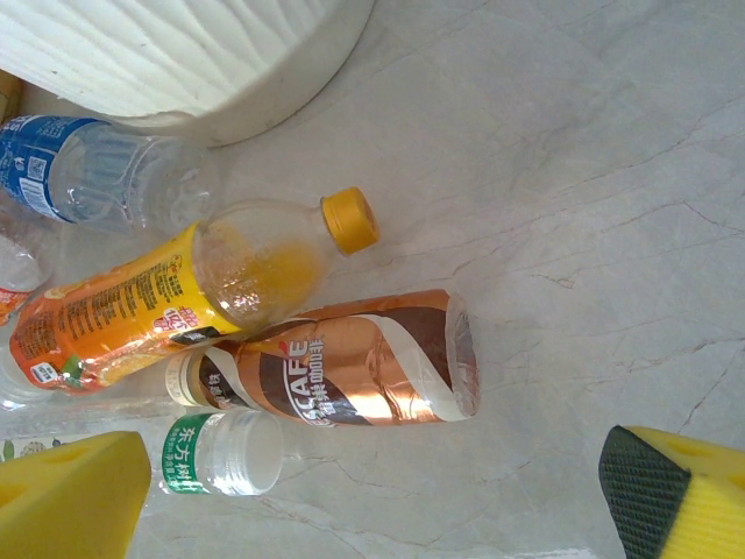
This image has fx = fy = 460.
### Of the two ends of the x-interval covering the green-labelled bottle at 220,454 and the yellow cap at 352,221, which, left or right, is set by the yellow cap at 352,221?
right

### If the green-labelled bottle at 220,454 and the copper-labelled coffee bottle at 350,372 are sorted by x with reverse=False, which ends up last, the green-labelled bottle at 220,454 or the copper-labelled coffee bottle at 350,372?
the copper-labelled coffee bottle

